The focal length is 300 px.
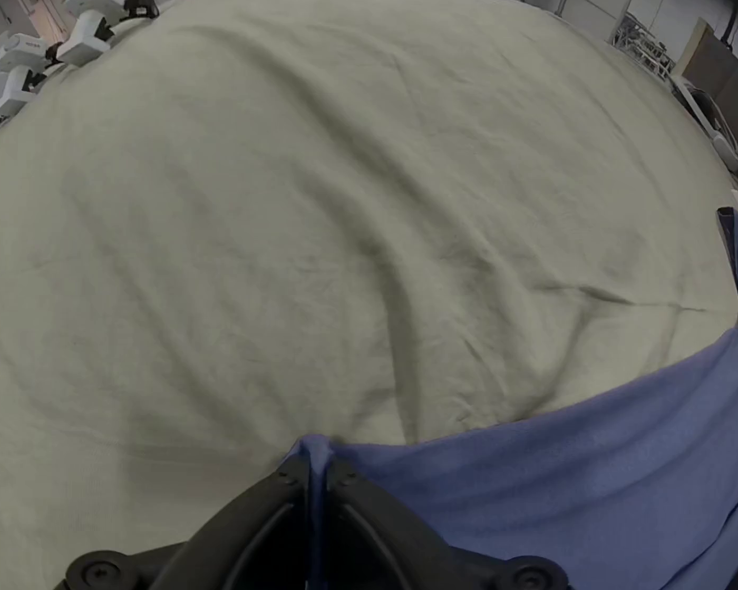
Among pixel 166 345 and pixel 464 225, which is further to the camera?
pixel 464 225

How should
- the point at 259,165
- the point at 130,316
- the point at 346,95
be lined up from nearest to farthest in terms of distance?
the point at 130,316
the point at 259,165
the point at 346,95

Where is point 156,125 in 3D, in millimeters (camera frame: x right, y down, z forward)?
(-124, -111, 135)

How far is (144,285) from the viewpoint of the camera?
0.10 metres

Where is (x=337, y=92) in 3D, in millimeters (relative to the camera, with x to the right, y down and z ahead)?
(-13, -117, 148)

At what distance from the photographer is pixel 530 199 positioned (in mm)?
135

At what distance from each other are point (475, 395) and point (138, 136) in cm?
22.9

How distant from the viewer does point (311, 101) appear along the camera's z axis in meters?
0.14

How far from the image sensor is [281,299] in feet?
0.33

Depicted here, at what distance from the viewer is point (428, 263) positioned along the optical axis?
11.3 cm

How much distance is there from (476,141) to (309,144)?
85mm

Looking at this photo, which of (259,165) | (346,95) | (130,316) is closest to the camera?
(130,316)

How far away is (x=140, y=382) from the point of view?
0.285ft

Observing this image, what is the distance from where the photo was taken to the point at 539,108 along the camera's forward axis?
16.9cm

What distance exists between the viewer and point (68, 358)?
0.265 feet

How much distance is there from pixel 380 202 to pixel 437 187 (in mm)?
27

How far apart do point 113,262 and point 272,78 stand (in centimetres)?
14.5

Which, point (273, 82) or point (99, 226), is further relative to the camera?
point (273, 82)

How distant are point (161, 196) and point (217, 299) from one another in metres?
0.07

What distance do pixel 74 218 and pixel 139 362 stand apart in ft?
0.34

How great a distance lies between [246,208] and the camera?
0.11 metres

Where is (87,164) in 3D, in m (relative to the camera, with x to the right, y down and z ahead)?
(-0.176, -0.095, 0.124)

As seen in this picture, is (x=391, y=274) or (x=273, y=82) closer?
(x=391, y=274)
